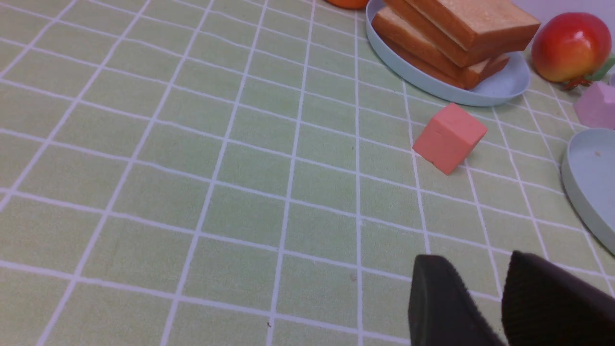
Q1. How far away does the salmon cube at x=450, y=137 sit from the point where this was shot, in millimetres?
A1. Looks like 334 millimetres.

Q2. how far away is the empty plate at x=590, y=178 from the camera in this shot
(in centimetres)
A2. Roughly 42 centimetres.

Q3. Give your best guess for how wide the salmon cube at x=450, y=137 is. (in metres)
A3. Roughly 0.04 metres.

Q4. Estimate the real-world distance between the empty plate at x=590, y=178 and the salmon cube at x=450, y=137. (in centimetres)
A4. I'd say 19 centimetres.

